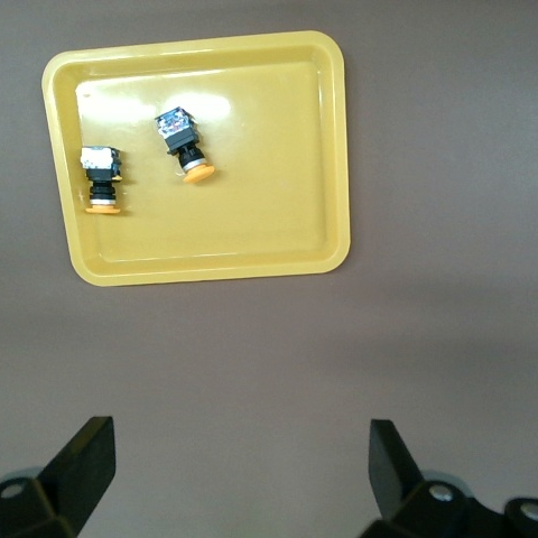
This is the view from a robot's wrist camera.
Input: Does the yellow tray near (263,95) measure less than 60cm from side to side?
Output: Yes
